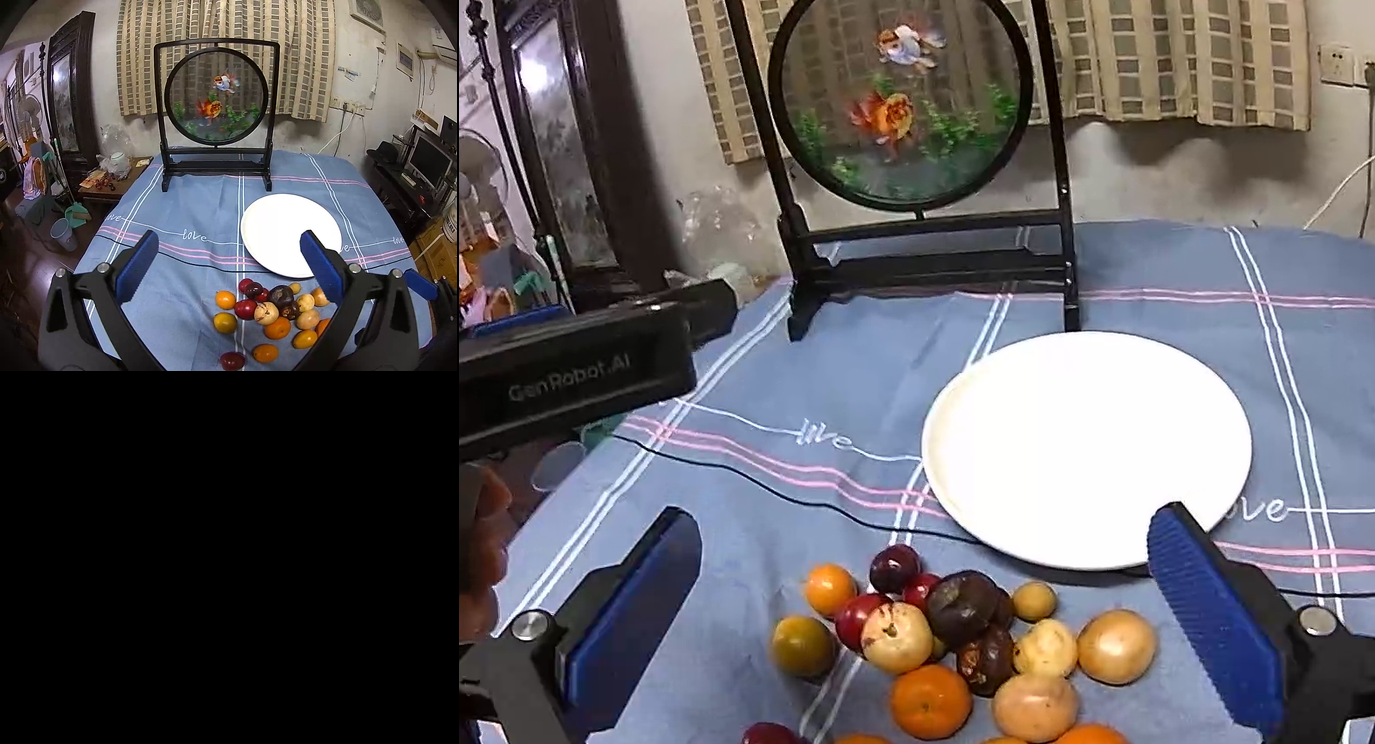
Prompt: Measure the straight-line distance from the white plate at (1087, 446) to the round goldfish screen at (904, 116). (in centimeters)
Response: Approximately 39.5 cm.

Prompt: Report the depth value at the desk at (1370, 380). (in centimeters)
Response: Roughly 36.2 cm.

Prompt: What's the camera depth reading for the white plate at (1087, 446)? (in centimeters)
Response: 41.2 cm, roughly.

Prompt: Estimate the camera's range to the round goldfish screen at (904, 116). (in centimeters)
Response: Estimated at 54.2 cm.

Prompt: At what distance from the camera does point (512, 355) appear? (in centimeters)
Response: 8.6 cm, roughly.

Prompt: Tell me how far it is between the desk at (1370, 380) and point (682, 185). (in centimeters)
Response: Looks like 178.2 cm.

Prompt: Would you say point (1155, 363) lies more than 20 cm from where the camera is? Return a boolean.
Response: True

